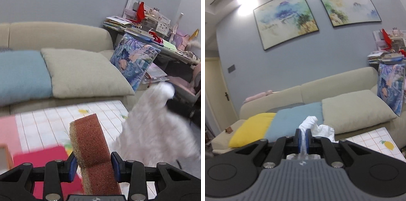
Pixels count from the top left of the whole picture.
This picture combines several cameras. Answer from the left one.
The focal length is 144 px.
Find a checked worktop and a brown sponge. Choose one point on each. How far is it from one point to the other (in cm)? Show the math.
Checked worktop: at (60, 123), depth ≈ 52.4 cm
Brown sponge: at (90, 146), depth ≈ 12.6 cm
Difference across the image ≈ 12.7 cm
Depth difference = 52.4 - 12.6 = 39.8 cm
Distance = √(difference across the image² + depth difference²) = √(12.7² + 39.8²) = 41.8 cm
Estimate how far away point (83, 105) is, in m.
0.640
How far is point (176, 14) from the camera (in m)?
1.490
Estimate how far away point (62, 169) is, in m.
0.100
